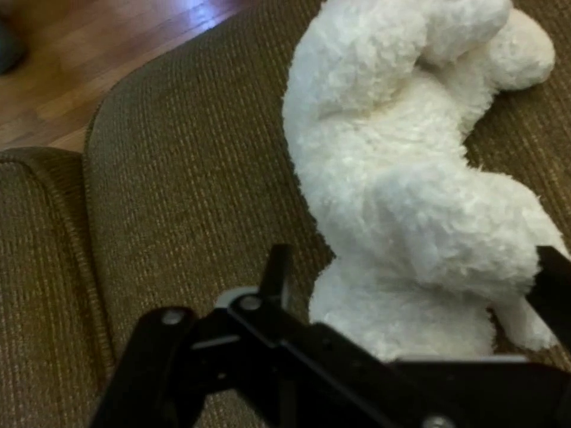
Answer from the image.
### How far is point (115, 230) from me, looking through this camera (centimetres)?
27

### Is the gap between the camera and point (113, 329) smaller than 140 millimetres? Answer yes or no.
No.

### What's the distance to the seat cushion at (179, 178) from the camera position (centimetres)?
25

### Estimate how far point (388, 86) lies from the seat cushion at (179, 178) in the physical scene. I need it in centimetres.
13

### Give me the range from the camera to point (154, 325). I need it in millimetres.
107

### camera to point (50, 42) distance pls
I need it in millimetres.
1048

